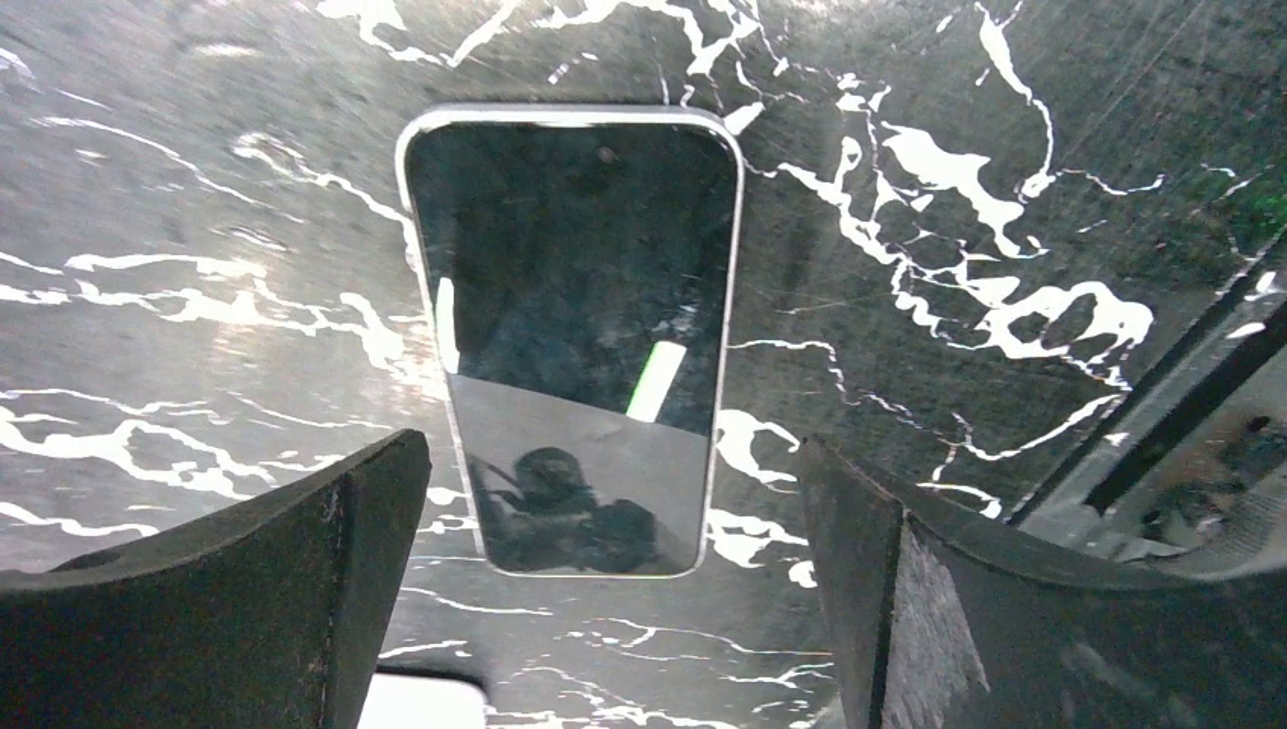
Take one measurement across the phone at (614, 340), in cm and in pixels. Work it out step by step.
True span ≈ 7.2 cm
Endpoints: (437, 339), (725, 342)
Apparent span = √((725 − 437)² + (342 − 339)²) = 288 px
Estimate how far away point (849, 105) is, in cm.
13.7
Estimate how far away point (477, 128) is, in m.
0.129
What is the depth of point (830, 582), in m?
0.124
